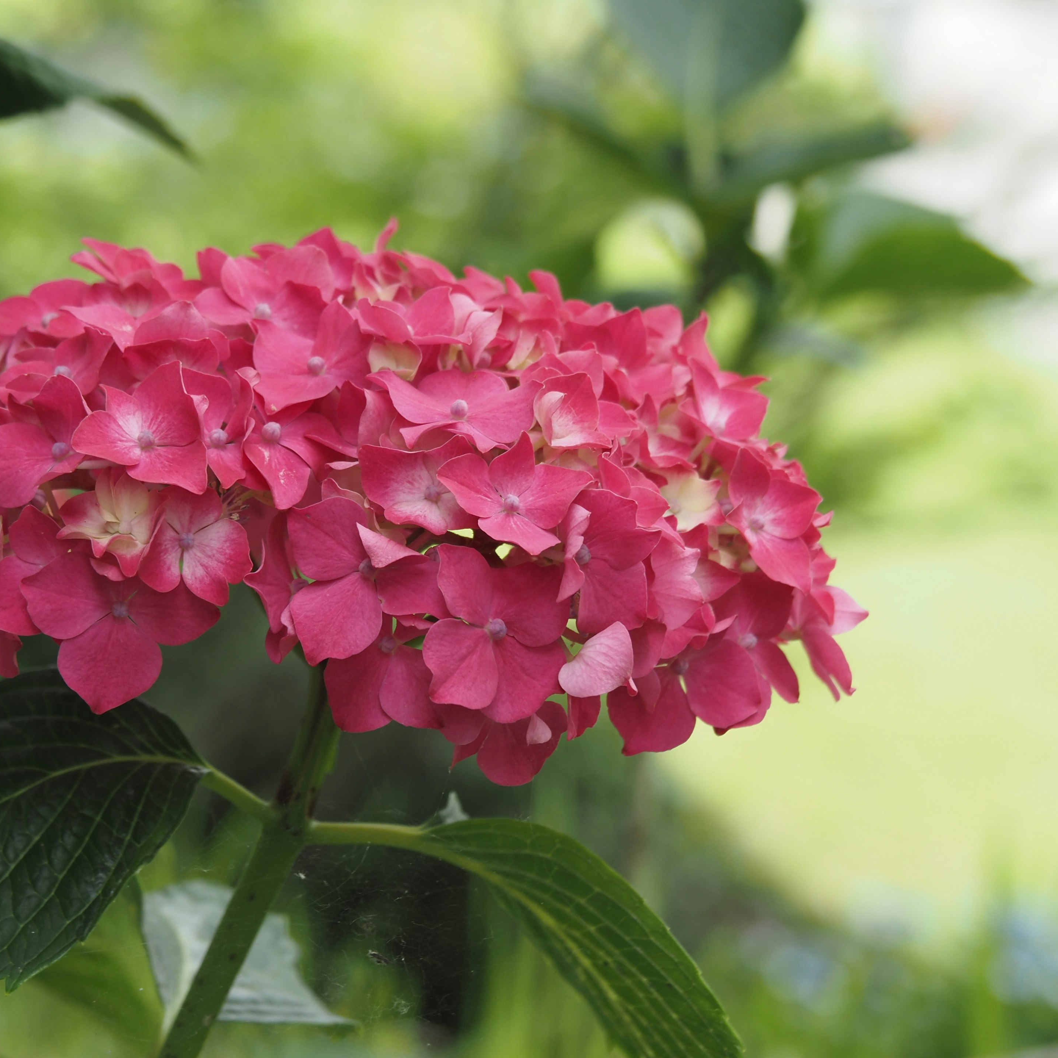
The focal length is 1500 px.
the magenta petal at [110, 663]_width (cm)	2
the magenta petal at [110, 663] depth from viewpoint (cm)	26
